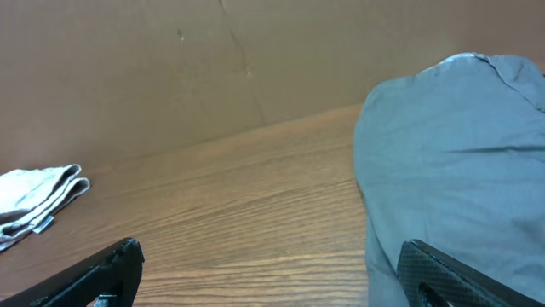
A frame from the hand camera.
Which way is the grey garment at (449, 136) from the gripper, left or right? Use a full sentence.
The grey garment lies to the gripper's right.
Tell me the distance from the viewpoint to the grey garment. (in cm) Use a full sentence.
In camera coordinates, the grey garment has a depth of 35.1 cm.
